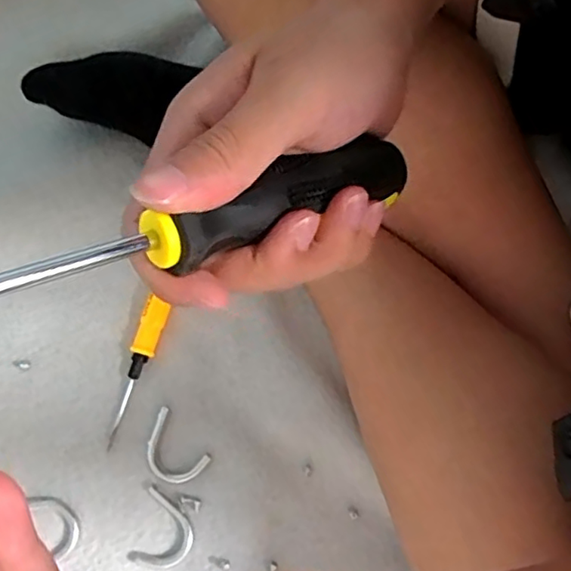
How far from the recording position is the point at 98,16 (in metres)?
0.43

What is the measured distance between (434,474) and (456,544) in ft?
0.10

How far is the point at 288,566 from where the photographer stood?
350 millimetres

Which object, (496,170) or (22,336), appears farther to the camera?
(22,336)

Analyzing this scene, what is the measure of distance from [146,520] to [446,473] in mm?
183

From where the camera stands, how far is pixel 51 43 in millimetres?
418

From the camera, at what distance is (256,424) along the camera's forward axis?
36.4 cm

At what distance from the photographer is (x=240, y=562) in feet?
1.14

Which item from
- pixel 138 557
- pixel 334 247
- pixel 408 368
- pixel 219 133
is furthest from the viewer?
pixel 138 557

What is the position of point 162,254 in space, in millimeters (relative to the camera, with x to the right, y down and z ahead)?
(-35, -9, 172)

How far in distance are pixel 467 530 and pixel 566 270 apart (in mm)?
167

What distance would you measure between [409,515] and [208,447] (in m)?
0.13

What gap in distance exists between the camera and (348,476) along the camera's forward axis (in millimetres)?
359

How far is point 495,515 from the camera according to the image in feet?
0.85

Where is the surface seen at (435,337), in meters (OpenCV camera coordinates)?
(0.078, 0.027, 0.308)

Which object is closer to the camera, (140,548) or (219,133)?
(219,133)

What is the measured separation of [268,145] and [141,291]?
0.24m

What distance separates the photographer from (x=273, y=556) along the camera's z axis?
350mm

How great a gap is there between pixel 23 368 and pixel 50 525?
9.5cm

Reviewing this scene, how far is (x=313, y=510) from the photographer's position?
0.36 meters

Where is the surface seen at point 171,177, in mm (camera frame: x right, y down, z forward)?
(-31, -29, 160)

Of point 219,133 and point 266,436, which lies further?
point 266,436

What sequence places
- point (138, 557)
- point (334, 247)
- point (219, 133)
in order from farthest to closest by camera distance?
point (138, 557) → point (334, 247) → point (219, 133)
